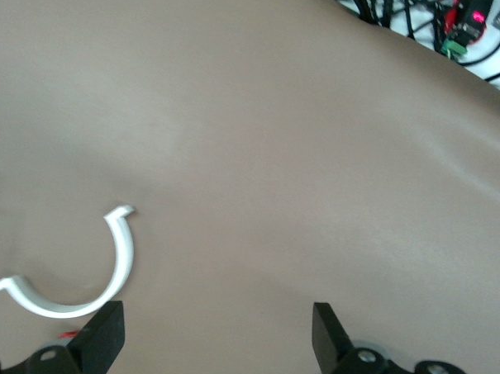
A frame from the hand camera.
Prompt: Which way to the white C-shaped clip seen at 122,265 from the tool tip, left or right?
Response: left

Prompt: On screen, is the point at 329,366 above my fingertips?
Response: no

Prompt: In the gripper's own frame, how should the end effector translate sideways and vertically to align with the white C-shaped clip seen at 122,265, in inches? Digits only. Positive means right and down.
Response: [-5.2, 1.6]

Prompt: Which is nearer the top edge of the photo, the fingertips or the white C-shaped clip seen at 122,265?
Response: the white C-shaped clip seen at 122,265

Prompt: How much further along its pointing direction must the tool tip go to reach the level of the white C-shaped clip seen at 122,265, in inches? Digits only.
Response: 8.8

